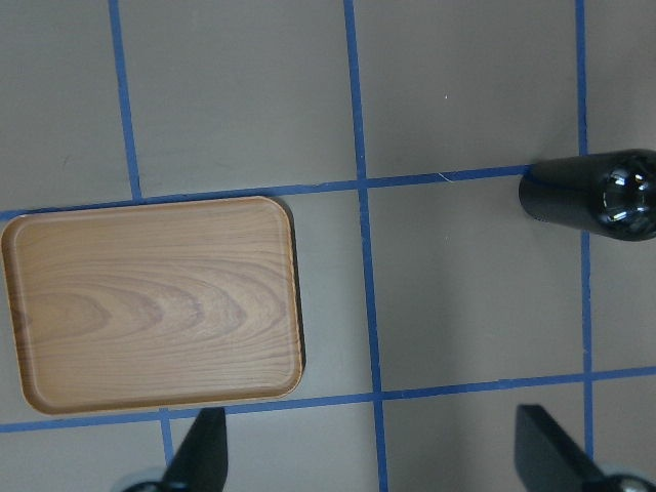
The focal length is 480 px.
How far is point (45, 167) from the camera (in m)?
0.506
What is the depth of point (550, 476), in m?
0.123
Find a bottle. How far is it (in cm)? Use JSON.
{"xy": [600, 194], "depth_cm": 37.0}
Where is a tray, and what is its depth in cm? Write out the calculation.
Position in the image: (145, 306)
Edge pixels: (12, 317), (295, 295)
Apparent size = sqrt((295 - 12)^2 + (317 - 295)^2) = 284 px
Physical size: about 31.0 cm
Depth = focal length * physical size / apparent size = 480 * 31.0 / 284 = 52.4 cm
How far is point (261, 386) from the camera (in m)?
0.536
